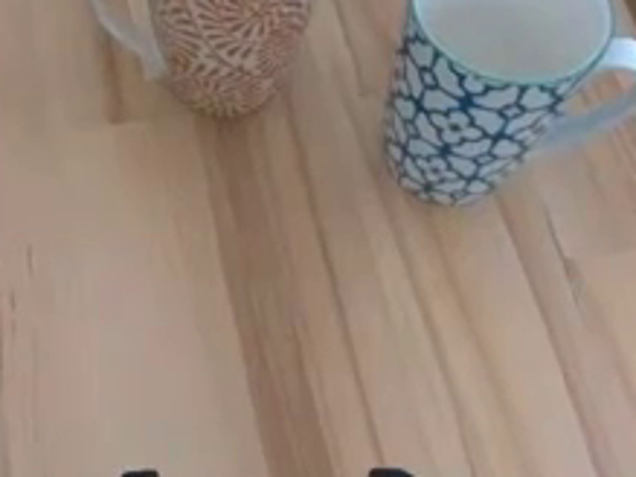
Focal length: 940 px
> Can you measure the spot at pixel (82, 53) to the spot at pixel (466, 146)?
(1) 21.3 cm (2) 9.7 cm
1
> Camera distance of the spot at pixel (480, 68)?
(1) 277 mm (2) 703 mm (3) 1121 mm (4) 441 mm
4
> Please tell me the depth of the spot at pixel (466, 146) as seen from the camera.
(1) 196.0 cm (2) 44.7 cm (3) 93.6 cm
2
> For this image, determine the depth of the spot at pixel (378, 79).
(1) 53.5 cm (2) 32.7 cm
1
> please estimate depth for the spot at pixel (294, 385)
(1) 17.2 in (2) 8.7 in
1
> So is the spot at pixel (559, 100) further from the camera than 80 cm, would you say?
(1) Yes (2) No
2
